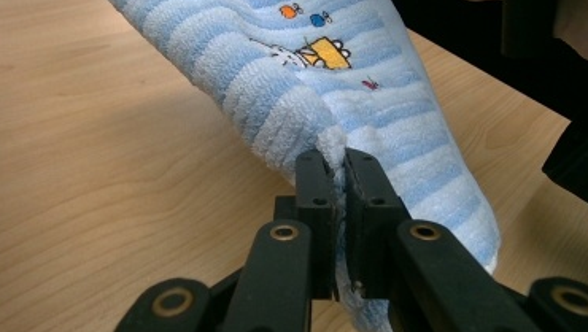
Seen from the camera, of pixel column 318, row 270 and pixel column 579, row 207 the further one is pixel column 579, row 207.
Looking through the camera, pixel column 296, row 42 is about 17.3 centimetres away.
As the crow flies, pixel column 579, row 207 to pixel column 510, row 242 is 7.9 centimetres.
